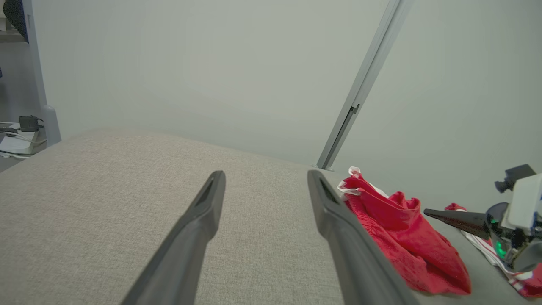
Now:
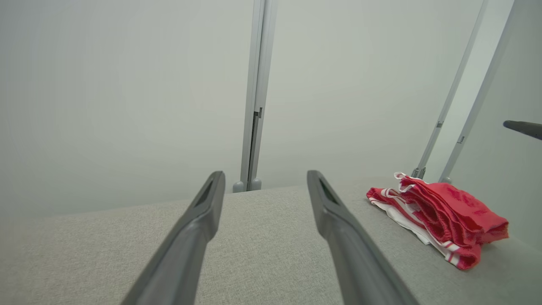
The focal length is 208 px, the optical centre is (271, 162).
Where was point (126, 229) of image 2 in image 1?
[249, 163]
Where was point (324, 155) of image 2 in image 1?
[403, 168]
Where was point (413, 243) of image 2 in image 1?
[479, 260]
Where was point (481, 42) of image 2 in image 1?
out of view
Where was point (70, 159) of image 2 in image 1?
[204, 107]
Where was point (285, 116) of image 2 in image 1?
[378, 119]
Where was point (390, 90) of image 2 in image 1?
[500, 122]
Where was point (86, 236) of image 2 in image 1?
[225, 158]
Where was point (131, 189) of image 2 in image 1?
[234, 143]
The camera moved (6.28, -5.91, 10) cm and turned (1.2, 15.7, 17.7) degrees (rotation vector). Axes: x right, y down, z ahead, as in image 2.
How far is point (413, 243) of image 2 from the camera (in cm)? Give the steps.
In image 1: (479, 260)
Lens distortion: too large to triangulate
Depth by eye ≈ 34.3 cm
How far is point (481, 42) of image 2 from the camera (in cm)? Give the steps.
In image 1: out of view, so can't triangulate
Depth by eye ≈ 89.3 cm
